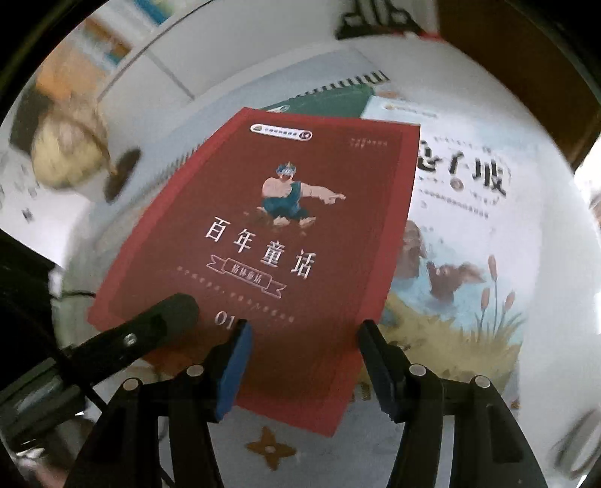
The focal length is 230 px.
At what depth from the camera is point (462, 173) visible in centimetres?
12.9

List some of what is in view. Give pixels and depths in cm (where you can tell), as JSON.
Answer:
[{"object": "globe", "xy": [67, 158]}, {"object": "pale picture book", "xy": [469, 240], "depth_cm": 11.6}, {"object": "green book", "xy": [330, 100], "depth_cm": 19.1}]

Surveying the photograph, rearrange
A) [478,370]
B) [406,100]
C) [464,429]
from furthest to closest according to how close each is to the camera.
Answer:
[406,100]
[478,370]
[464,429]

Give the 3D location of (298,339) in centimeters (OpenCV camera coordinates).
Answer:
(-0.3, 4.0, 11.9)

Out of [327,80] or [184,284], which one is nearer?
[184,284]

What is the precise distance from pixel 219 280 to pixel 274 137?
0.117m

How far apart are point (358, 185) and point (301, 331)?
97 millimetres

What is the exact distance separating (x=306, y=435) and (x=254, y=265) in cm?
12.1

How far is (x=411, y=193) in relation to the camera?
136 millimetres

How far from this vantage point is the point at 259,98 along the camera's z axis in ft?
0.793

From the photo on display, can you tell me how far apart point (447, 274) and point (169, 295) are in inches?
6.78

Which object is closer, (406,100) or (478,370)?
(478,370)

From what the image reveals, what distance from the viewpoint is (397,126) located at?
15.2 cm

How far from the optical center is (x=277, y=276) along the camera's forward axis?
13.0 centimetres

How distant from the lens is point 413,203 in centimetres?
13.5

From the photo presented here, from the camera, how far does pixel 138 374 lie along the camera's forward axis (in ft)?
0.659

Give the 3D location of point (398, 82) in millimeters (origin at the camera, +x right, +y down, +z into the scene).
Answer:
(102, -198, 175)

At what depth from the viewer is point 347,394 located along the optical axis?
4.32 inches
